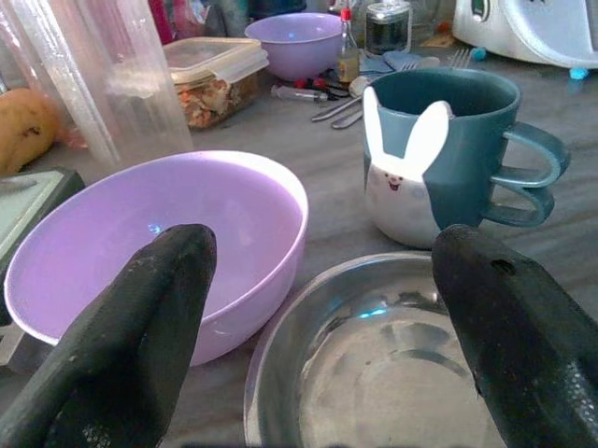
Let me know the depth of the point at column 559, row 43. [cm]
39.5cm
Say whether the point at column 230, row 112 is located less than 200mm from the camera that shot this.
no
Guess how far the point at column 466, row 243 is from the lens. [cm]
8.7cm
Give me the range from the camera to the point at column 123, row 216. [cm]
22.3cm
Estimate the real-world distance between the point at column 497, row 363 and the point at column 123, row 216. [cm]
21.2cm
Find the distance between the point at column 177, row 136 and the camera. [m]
0.329m
